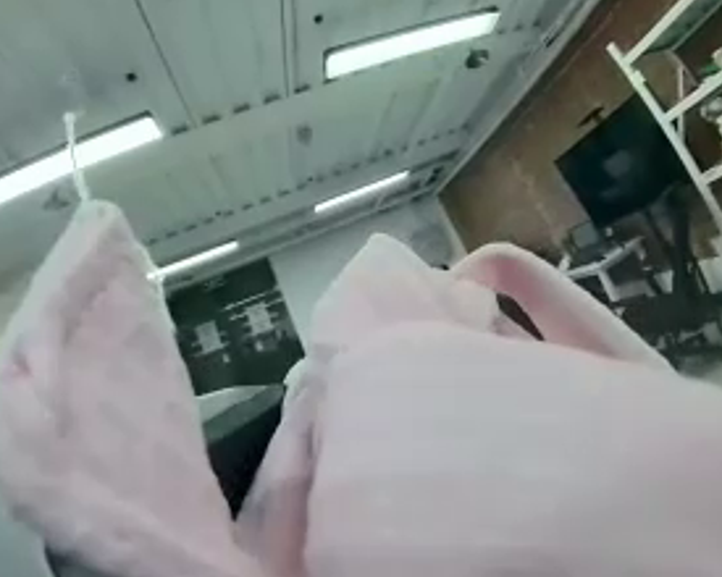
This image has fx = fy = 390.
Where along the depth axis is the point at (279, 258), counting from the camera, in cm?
around 555.3 centimetres
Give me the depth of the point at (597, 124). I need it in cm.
around 309.6 centimetres
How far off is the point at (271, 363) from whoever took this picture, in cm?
around 564.9 centimetres
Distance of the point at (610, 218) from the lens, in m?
around 3.279 metres
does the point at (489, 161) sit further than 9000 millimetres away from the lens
no
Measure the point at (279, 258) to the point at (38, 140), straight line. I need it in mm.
around 3717 millimetres
